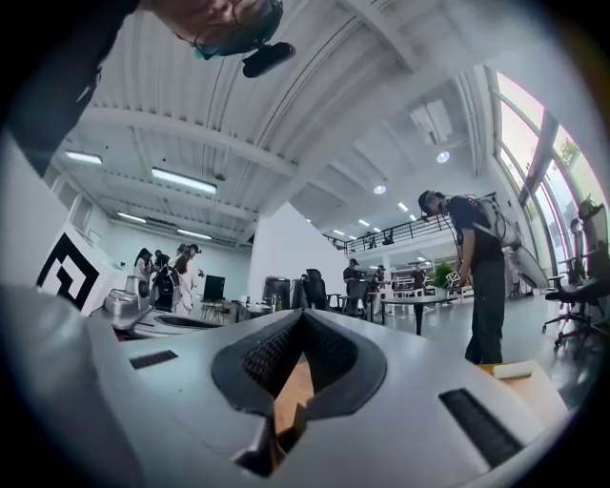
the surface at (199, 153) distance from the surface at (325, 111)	1.93 m.
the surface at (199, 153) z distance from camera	1.73 m.
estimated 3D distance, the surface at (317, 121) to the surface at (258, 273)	2.89 m.
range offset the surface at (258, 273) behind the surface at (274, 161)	1.15 m.
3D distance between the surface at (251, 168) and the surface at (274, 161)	0.54 m.
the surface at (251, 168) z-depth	2.12 m.
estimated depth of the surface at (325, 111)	1.27 m.
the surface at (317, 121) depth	1.39 m.
